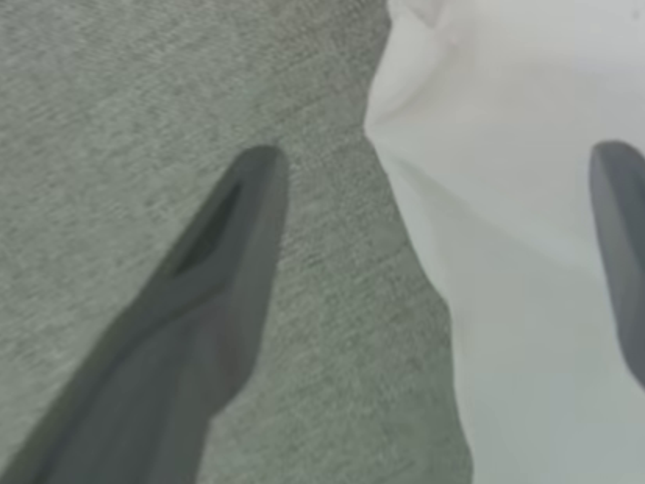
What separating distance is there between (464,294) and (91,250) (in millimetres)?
69

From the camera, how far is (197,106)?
0.143 metres

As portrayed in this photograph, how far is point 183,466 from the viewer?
82 millimetres

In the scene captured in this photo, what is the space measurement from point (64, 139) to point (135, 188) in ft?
0.051

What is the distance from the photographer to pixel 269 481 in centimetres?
15.7

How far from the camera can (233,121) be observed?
0.466 ft

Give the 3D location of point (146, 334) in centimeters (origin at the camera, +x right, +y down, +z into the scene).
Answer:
(-1.7, 0.9, 8.2)

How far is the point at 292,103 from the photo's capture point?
13.9 cm

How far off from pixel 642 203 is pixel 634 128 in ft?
0.169

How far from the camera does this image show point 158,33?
5.57 inches

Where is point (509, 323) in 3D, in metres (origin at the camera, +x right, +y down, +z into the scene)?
(0.035, 0.015, 0.142)

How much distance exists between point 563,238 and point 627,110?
1.04 inches

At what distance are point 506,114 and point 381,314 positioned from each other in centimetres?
4.3

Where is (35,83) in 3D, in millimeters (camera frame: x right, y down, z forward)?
(-52, -30, 148)

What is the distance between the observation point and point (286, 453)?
155 millimetres

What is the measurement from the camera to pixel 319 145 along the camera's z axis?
0.140 metres

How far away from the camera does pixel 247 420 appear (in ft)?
0.506

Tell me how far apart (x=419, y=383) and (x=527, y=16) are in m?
0.071
